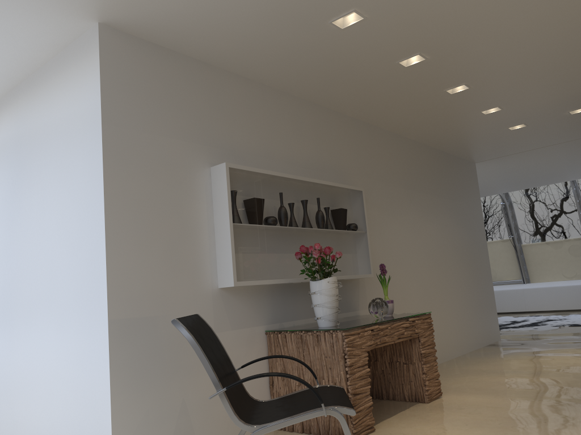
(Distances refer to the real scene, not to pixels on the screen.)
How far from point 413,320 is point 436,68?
224 cm

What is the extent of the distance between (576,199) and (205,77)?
10692 mm

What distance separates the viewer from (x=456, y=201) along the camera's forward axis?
7.50 meters

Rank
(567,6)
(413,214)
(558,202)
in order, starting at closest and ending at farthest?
1. (567,6)
2. (413,214)
3. (558,202)

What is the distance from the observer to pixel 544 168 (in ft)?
30.7

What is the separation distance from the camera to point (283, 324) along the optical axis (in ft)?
13.8

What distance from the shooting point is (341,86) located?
15.5 feet

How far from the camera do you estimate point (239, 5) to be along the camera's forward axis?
3.26 m

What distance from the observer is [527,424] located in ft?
11.4

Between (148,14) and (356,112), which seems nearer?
(148,14)

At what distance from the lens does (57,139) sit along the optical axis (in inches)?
142

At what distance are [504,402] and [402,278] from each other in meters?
1.99

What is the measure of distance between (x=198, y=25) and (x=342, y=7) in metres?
0.99

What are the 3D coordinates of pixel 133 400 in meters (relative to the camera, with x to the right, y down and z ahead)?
(-0.96, 1.12, 3.06)

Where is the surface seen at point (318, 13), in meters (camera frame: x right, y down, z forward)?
(0.19, -1.39, 3.44)

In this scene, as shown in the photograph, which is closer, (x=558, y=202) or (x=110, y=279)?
(x=110, y=279)

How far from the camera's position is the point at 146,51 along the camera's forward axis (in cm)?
357

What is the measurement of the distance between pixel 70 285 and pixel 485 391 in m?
3.64

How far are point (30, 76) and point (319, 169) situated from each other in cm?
261

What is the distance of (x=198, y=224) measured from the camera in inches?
145

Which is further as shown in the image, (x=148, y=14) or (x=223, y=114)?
(x=223, y=114)

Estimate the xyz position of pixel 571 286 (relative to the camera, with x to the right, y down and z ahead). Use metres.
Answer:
(6.67, 1.64, 11.95)

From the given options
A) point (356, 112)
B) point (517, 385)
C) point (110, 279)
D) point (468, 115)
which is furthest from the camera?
point (468, 115)
